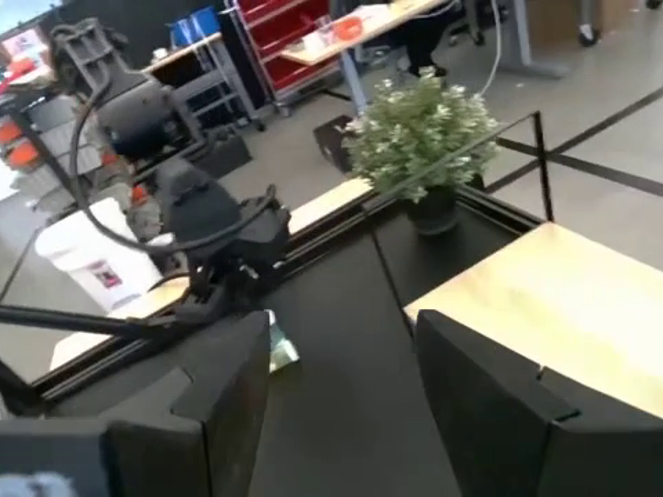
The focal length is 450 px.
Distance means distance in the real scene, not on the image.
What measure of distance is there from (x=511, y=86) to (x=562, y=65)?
32.2 cm

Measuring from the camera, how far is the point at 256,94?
404.8cm

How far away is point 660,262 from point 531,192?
0.63 meters

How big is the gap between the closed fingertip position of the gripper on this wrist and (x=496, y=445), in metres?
0.05

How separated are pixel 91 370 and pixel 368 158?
0.52 meters

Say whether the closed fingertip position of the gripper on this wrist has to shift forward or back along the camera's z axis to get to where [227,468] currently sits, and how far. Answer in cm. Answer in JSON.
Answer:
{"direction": "back", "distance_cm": 4.3}

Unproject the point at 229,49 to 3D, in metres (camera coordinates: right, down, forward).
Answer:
(-0.880, -1.719, 3.782)

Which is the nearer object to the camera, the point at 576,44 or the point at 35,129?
the point at 35,129

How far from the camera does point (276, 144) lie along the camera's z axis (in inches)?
151.46

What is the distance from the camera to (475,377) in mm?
78

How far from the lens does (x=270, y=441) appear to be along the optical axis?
1.526 ft

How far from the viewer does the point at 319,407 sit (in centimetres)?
47.7

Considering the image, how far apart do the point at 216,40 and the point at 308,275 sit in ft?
11.98

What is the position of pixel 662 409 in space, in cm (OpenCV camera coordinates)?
(22.8, 11.1, 32.3)

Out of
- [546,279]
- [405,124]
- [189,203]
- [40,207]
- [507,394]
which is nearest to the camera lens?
[507,394]

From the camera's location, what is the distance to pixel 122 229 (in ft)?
7.34

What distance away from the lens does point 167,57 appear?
359.2 cm

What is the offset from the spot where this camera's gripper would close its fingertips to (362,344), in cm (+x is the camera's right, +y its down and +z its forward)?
(3.3, 9.4, 41.9)

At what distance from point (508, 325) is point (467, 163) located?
0.648ft

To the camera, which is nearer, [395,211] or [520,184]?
[395,211]

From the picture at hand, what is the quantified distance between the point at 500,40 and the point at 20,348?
13.185ft

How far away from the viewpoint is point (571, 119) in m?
2.44

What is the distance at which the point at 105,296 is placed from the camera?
231.5 cm

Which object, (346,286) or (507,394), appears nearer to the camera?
(507,394)

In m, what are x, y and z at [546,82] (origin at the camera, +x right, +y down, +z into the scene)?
(1.338, -1.043, 2.887)

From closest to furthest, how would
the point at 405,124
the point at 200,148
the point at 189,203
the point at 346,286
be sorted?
the point at 189,203 < the point at 200,148 < the point at 405,124 < the point at 346,286

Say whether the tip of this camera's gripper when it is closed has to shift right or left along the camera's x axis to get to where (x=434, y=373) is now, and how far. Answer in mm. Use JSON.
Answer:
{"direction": "right", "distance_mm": 19}
